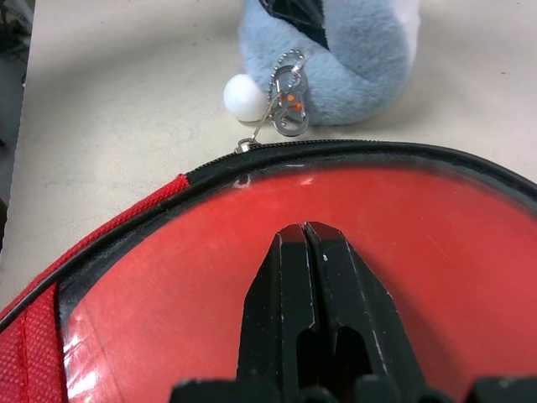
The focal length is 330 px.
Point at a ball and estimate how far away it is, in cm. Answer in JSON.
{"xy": [245, 101], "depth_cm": 14.8}
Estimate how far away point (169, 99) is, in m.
0.17
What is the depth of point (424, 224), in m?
0.11
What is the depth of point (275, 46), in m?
0.14
